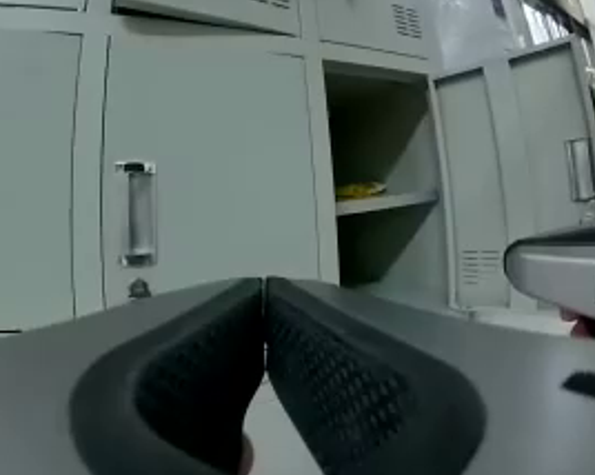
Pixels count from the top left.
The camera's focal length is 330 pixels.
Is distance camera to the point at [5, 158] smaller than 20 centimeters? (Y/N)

N

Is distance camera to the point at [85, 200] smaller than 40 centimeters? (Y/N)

Y

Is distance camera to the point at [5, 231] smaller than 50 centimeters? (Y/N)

Y

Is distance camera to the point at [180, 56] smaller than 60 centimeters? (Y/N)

Y

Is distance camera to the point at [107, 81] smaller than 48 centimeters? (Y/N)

Y

